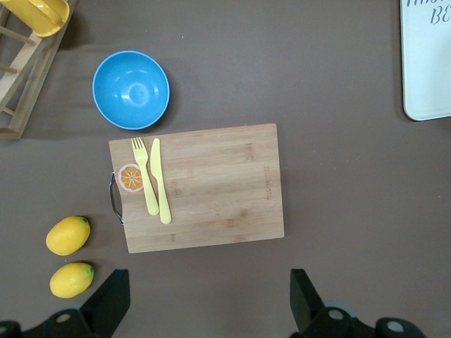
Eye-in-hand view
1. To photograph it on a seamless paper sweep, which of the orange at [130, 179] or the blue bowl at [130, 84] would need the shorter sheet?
the orange
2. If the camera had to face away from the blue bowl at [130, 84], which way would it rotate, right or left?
right
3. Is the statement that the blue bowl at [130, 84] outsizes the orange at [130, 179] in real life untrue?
no
